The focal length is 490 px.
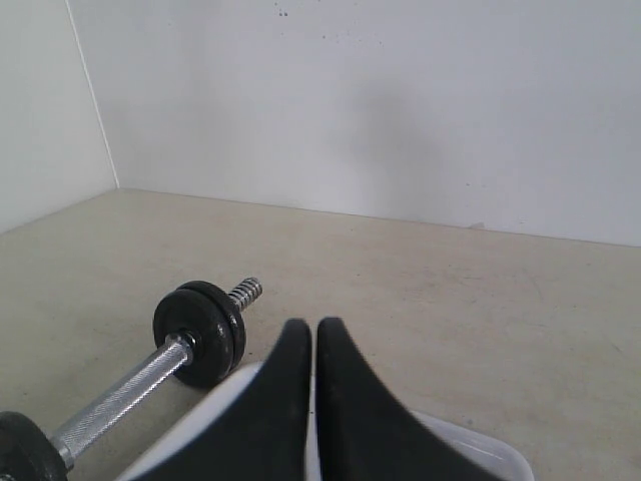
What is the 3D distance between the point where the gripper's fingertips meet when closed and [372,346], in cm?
38.3

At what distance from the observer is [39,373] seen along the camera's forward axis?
0.515 m

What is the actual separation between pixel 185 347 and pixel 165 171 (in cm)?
65.9

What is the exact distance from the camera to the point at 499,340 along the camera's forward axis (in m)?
0.474

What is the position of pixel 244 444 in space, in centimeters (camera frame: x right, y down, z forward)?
(-1.0, 3.0, 6.7)

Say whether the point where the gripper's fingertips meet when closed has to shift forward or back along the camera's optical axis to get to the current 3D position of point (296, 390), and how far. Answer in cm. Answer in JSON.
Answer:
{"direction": "back", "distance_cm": 3.7}

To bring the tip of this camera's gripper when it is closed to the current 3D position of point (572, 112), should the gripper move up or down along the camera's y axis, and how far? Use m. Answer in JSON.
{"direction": "up", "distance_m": 0.156}

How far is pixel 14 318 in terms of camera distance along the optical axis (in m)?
0.630

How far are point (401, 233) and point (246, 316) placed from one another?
0.274 metres

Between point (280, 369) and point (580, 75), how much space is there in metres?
0.590

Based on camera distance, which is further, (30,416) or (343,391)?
(30,416)

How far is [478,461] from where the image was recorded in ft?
1.142

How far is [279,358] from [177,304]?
379mm

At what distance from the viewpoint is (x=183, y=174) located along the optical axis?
1001 mm

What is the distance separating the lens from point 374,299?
1.860ft

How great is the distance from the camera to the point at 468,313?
520 mm

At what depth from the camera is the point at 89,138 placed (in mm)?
1069

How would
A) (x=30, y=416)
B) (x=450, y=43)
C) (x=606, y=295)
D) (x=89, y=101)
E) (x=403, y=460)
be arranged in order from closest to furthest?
1. (x=403, y=460)
2. (x=30, y=416)
3. (x=606, y=295)
4. (x=450, y=43)
5. (x=89, y=101)

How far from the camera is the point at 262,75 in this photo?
2.609 feet

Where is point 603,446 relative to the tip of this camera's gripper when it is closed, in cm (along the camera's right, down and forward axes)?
(20.1, 12.8, 23.1)

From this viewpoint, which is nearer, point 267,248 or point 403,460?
point 403,460

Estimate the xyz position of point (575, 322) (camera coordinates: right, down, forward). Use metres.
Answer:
(0.250, 0.100, 0.485)

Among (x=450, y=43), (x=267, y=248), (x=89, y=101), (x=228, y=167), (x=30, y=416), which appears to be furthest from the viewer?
(x=89, y=101)

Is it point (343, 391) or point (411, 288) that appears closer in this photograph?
point (343, 391)

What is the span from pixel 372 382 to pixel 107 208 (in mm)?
1033

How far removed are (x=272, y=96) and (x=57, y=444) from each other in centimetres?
59.4

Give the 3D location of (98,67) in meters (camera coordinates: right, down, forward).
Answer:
(-0.445, -0.307, 1.007)
